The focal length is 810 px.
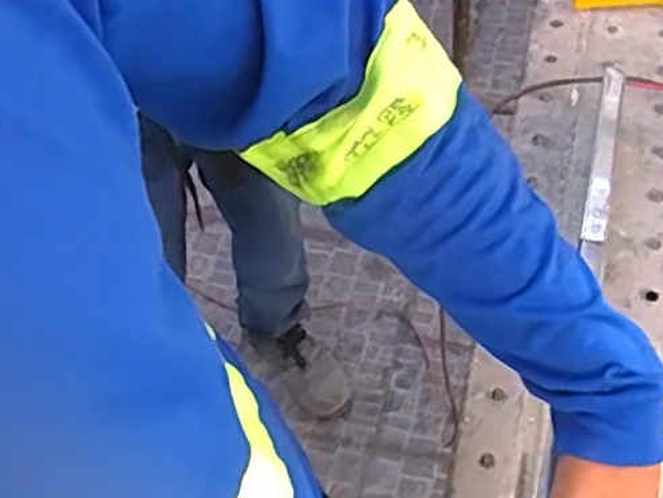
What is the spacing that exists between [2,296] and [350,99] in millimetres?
194

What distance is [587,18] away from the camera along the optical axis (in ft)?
2.568

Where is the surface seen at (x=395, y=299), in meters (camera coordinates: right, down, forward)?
(0.138, 0.106, 1.682)

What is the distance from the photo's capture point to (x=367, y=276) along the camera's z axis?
172.9 centimetres

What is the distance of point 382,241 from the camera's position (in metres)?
0.406

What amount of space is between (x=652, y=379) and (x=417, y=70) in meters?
0.187

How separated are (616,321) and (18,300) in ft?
0.910

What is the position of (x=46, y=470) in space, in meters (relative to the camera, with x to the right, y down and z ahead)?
(-0.075, 0.060, 0.228)

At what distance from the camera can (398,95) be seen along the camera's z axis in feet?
1.207

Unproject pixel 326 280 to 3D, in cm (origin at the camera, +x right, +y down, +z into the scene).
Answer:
(-0.4, 7.0, 173.6)

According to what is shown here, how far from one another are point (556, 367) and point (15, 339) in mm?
263

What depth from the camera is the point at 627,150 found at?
0.676 metres

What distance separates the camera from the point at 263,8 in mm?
320

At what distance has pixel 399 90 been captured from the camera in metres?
0.368

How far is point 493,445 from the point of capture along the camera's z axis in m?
0.537

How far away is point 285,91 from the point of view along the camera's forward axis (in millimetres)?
343

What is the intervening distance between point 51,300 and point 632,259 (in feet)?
1.619

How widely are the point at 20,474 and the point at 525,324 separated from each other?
245 millimetres
